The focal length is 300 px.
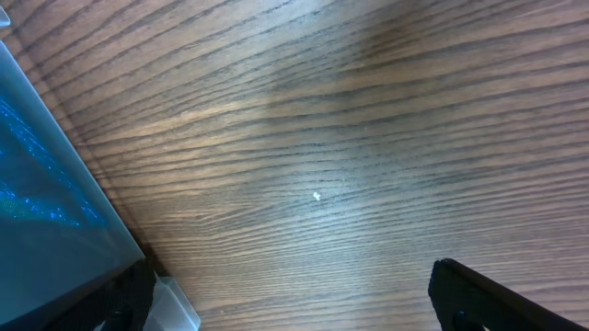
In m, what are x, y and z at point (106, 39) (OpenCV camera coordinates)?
(-0.102, -0.068, 0.163)

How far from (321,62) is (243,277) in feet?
0.580

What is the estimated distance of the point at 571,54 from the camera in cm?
13.0

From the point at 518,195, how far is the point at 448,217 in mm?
38

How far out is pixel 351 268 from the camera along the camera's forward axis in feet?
0.704

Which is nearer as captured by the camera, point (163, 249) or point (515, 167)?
point (515, 167)

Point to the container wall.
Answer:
(46, 202)

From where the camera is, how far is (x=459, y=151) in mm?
159

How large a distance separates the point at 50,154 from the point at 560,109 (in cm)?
29.7

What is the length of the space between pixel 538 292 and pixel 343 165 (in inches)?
6.27

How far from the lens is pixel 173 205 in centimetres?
21.5

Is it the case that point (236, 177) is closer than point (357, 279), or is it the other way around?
point (236, 177)

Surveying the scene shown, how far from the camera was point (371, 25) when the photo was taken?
0.451 ft

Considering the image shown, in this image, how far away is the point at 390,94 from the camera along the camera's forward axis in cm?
15.1

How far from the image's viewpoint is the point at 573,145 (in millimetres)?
148

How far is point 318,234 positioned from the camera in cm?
20.5

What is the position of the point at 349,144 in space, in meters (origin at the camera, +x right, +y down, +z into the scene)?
(0.032, -0.011, 0.168)

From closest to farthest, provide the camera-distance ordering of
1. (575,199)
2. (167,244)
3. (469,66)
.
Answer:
1. (469,66)
2. (575,199)
3. (167,244)
